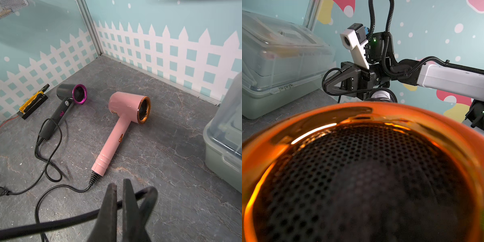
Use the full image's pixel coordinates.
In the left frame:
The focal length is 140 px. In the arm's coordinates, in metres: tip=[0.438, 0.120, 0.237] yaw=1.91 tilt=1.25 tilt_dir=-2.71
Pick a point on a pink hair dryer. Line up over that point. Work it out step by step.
Pink hair dryer: pixel (125, 117)
Going straight down, the gripper lands at: (149, 235)
Gap right in the picture ≈ -0.025 m
Gap up in the picture ≈ 0.238 m
Picture right, in the arm's axes = (cos(yaw), sin(yaw)) = (cos(1.91), sin(1.91)) = (-0.333, 0.943)
Picture up, in the arm's axes = (-sin(yaw), cos(yaw)) = (-0.943, -0.333)
Move = gap right × picture right + gap up × picture up = -0.025 × (-0.333, 0.943) + 0.238 × (-0.943, -0.333) = (-0.216, -0.103) m
Goal = tip + move = (0.438, 0.120) + (-0.216, -0.103) = (0.222, 0.017) m
Length of the move = √((-0.216)² + (-0.103)²) = 0.239 m
Lined up to begin with (within 0.02 m)? 0.239 ≥ 0.02, so no
